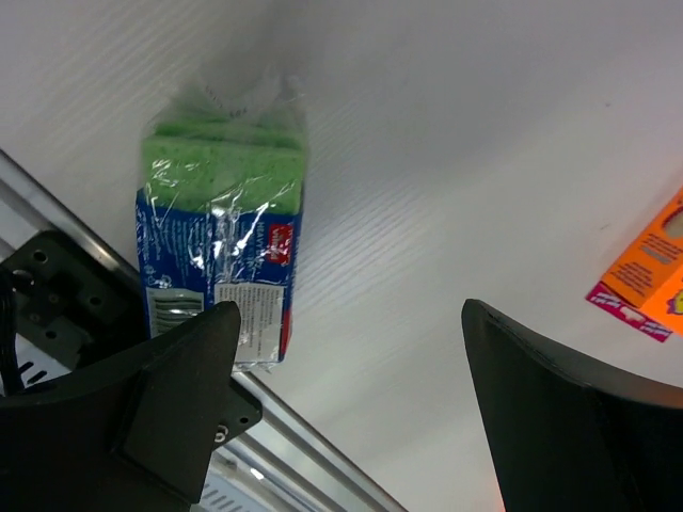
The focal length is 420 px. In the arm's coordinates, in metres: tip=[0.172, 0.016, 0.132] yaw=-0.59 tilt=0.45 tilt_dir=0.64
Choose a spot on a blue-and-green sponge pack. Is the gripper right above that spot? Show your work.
Blue-and-green sponge pack: pixel (219, 245)
Spot straight below the gripper: (320, 201)
Gap right in the image ≈ -0.053 m
Gap up in the image ≈ 0.002 m
Image right, in the arm's axes = (cos(yaw), sin(yaw)) = (cos(-0.59), sin(-0.59)) = (0.831, -0.556)
Image up, in the arm's axes = (-sin(yaw), cos(yaw)) = (0.556, 0.831)
Move = gap right × image right + gap up × image up = -0.053 × (0.831, -0.556) + 0.002 × (0.556, 0.831) = (-0.043, 0.031) m
Goal = tip + move = (0.172, 0.016) + (-0.043, 0.031) = (0.129, 0.047) m
Distance to move = √((-0.043)² + 0.031²) = 0.053 m
Lined up (within 0.02 m)? 0.053 ≥ 0.02, so no
